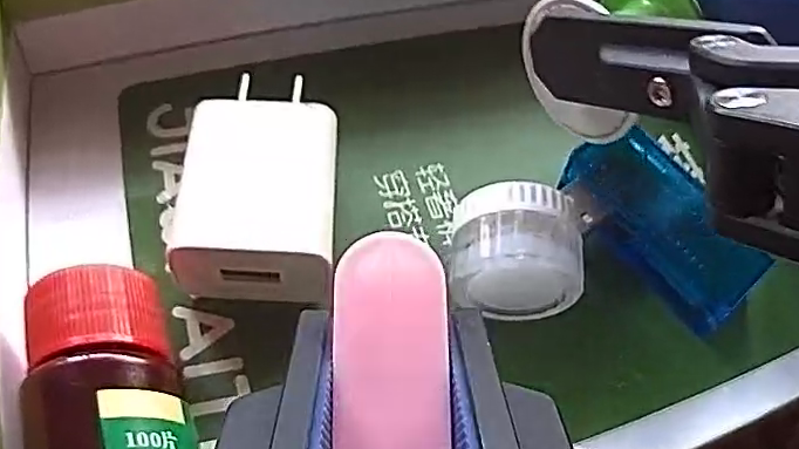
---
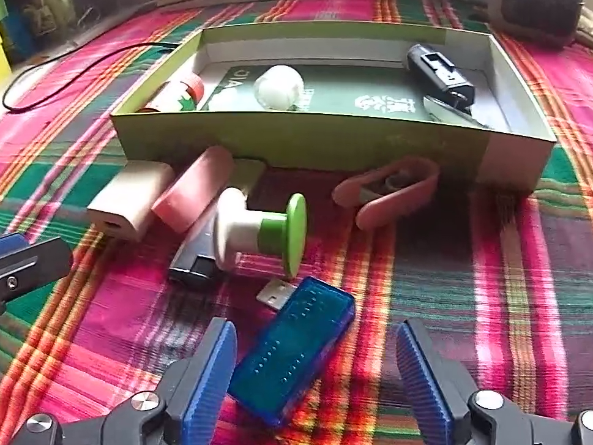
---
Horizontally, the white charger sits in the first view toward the left.
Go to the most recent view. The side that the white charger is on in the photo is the left.
